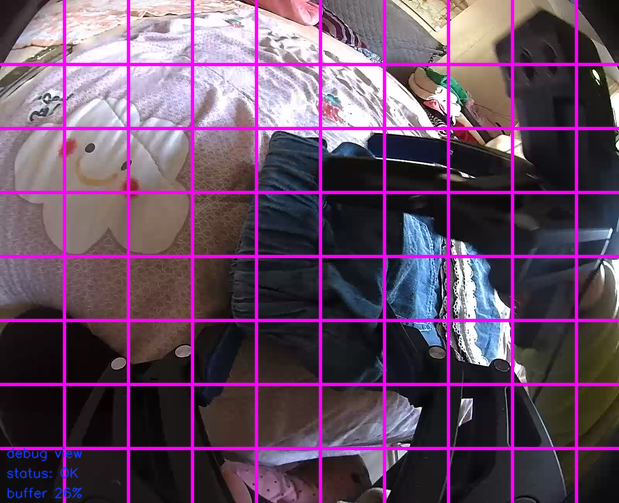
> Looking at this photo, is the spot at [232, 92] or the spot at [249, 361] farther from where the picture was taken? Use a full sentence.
Between the spot at [232, 92] and the spot at [249, 361], the greater distance from the camera belongs to the spot at [232, 92].
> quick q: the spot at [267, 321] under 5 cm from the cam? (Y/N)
N
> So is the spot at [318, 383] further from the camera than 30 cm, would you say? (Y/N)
N
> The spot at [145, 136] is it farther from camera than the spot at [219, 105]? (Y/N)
N
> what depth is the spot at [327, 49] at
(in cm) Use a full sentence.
The distance from the camera to the spot at [327, 49] is 62.7 cm.
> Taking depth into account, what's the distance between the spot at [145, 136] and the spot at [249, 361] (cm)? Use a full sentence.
Going straight from the spot at [145, 136] to the spot at [249, 361] covers 15.2 cm.
